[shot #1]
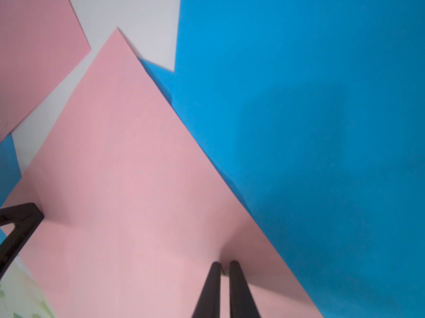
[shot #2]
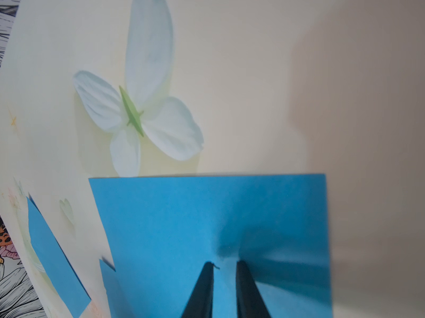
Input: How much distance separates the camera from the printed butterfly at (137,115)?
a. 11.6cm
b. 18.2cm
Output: a
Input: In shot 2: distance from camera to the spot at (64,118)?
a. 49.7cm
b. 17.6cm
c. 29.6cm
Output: b
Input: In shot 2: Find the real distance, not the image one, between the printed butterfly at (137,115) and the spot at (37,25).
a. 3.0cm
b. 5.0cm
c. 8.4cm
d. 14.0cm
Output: d
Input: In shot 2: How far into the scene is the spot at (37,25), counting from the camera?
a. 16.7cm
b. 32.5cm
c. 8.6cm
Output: a
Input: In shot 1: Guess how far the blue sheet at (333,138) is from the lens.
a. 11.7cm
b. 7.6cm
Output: b
